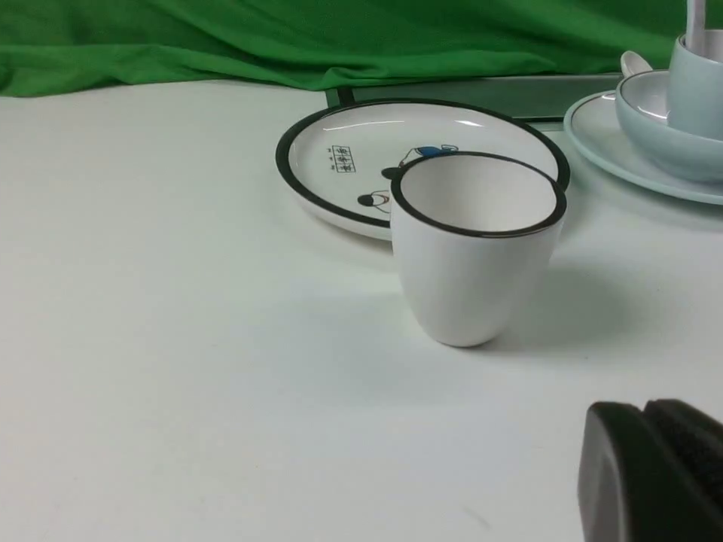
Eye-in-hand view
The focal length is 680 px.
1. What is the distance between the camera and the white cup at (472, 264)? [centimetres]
It's 27.5 centimetres away.
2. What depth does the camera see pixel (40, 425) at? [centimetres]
The camera is 28.1 centimetres from pixel (40, 425).
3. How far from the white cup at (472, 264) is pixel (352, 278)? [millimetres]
Looks like 106 millimetres.
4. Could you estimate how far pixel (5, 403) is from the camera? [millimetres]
Roughly 290 millimetres.
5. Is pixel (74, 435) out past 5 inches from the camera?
Yep
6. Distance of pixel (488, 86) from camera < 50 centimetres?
Nope
